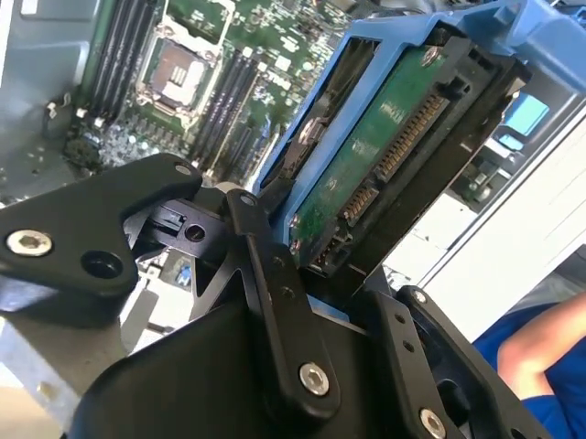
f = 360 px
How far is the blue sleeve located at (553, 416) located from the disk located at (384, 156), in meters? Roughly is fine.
Approximately 0.92m.
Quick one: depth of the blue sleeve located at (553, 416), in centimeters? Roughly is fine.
Maybe 73cm.
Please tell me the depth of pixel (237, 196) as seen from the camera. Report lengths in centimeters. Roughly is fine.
Close to 12cm.
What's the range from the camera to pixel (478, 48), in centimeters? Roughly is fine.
9cm, roughly.
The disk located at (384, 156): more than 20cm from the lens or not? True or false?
false
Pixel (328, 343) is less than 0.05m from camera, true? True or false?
false
